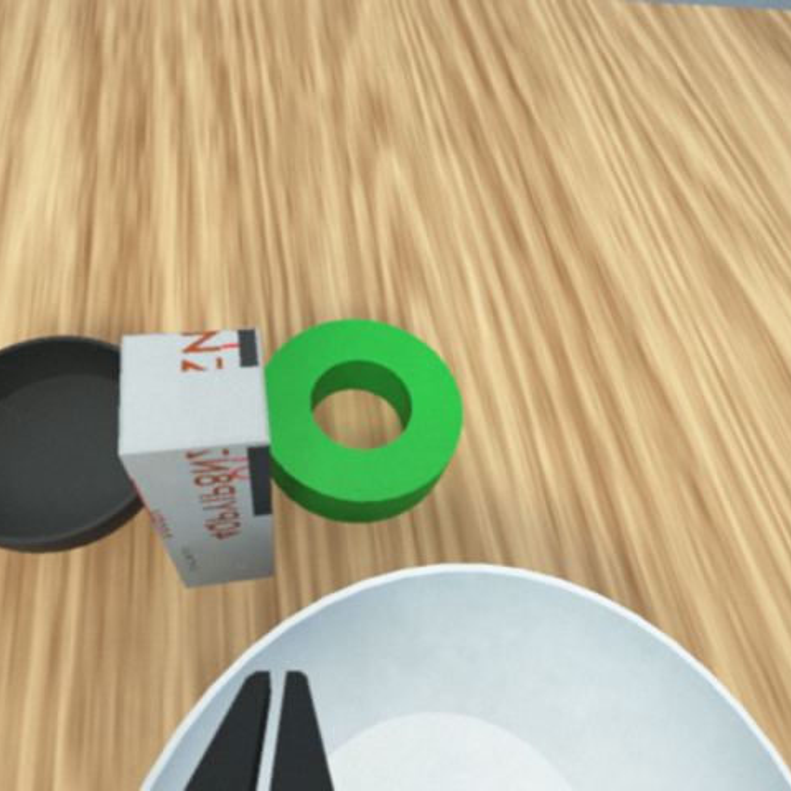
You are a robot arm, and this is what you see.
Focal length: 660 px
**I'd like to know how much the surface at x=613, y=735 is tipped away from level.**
Approx. 52 degrees.

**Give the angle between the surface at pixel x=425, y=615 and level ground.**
Approx. 64 degrees.

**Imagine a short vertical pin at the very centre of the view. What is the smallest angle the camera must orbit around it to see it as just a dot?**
Approx. 31 degrees.

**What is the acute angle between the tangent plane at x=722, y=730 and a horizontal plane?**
Approx. 81 degrees.

